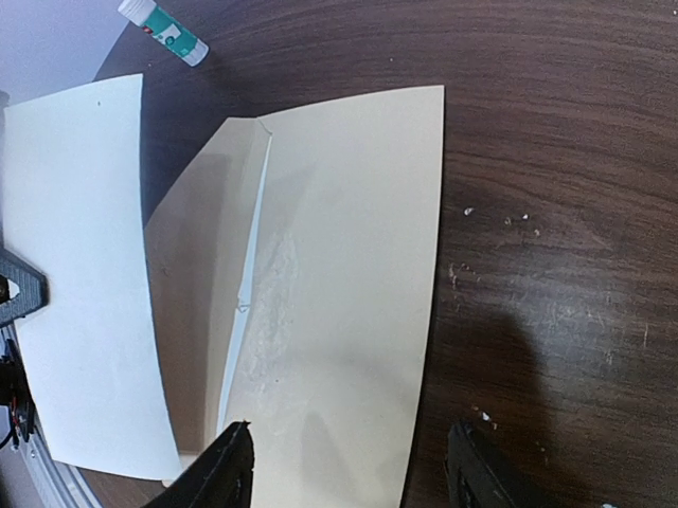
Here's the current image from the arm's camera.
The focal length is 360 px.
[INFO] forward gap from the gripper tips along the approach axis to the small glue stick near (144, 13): 202 mm.
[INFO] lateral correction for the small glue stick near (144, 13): Left.
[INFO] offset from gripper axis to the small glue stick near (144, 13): Left: 158 mm, up: 174 mm.
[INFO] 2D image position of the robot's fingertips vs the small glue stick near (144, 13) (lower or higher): Lower.
